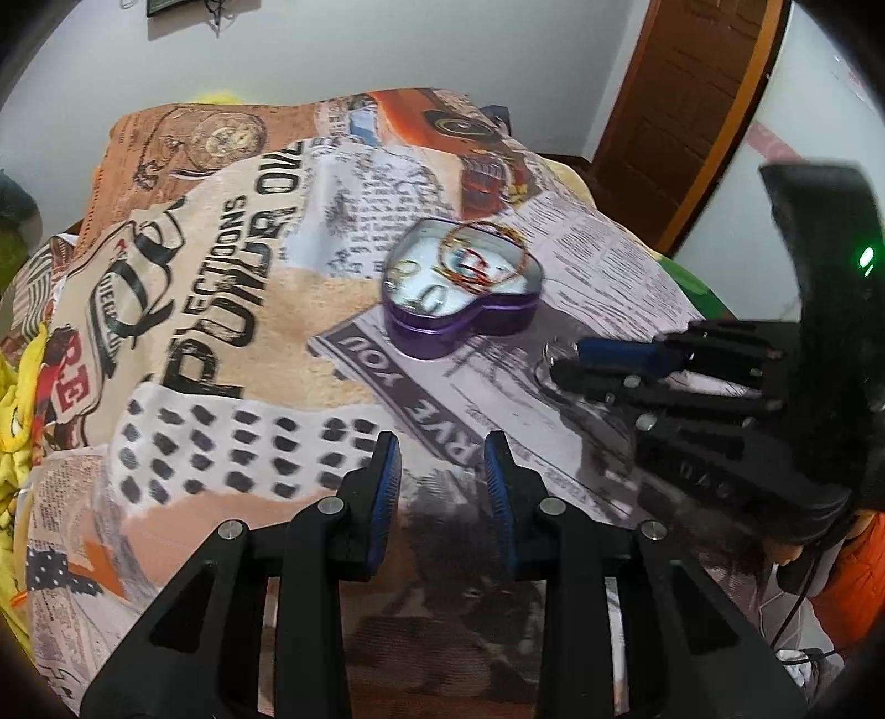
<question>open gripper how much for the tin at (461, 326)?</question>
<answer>3.7 in.</answer>
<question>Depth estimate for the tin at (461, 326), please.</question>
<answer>7.3 in.</answer>
